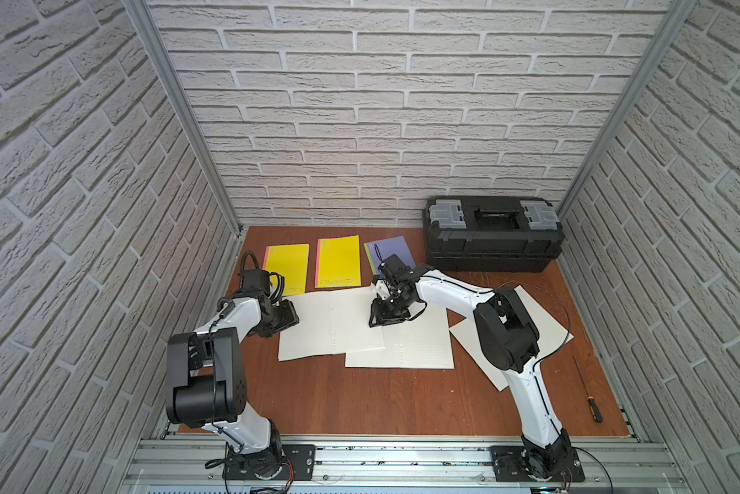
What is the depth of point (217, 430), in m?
0.518
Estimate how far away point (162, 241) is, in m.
0.844
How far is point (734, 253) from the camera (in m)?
0.623
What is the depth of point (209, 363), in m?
0.509
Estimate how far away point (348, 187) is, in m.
1.139
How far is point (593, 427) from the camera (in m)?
0.816
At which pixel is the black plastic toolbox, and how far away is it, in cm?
(462, 233), 98.7 cm
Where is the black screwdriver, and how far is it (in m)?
(593, 407), 0.831 m
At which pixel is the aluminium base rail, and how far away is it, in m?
(341, 463), 0.772 m
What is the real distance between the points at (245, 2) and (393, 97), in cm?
39.5
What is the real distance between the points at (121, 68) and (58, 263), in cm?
43.7
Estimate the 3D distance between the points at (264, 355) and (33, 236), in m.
0.549
